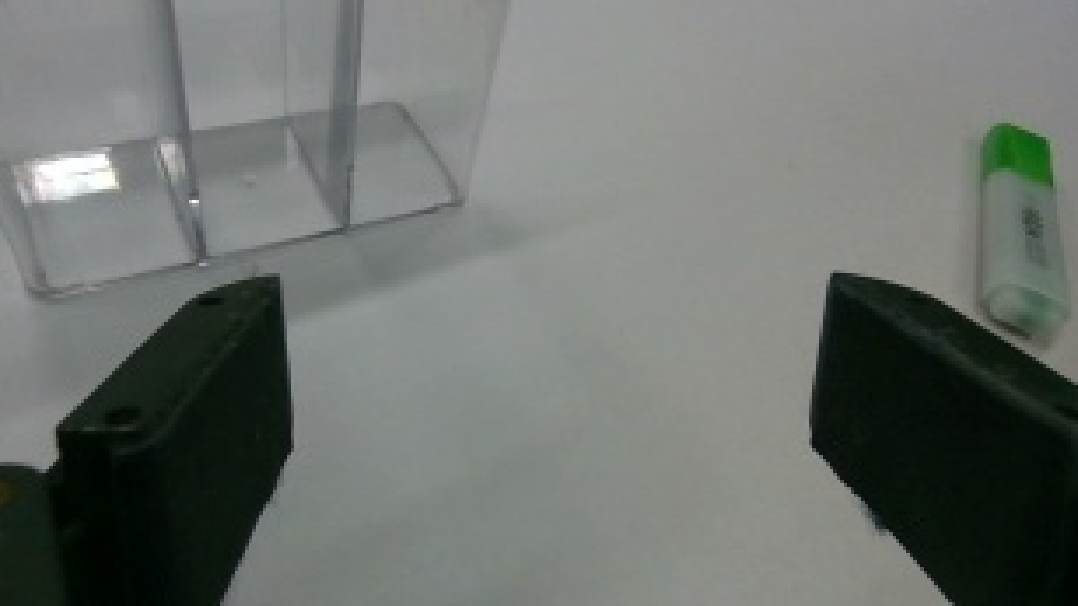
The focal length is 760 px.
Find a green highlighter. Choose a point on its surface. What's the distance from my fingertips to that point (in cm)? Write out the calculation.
Where the fingertips would meet: pixel (558, 317), depth ≈ 11.4 cm
Green highlighter: pixel (1020, 292), depth ≈ 24.5 cm
Ahead = object depth - fingertip depth = 24.5 - 11.4 = 13.1 cm
Right of the fingertips ≈ 16.1 cm
Down from the fingertips ≈ 0.1 cm
Distance = sqrt(ahead^2 + right^2 + down^2) = sqrt(13.1^2 + 16.1^2 + 0.1^2) = 20.8 cm
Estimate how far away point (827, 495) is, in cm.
19.4
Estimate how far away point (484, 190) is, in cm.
25.1
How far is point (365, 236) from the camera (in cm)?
22.7
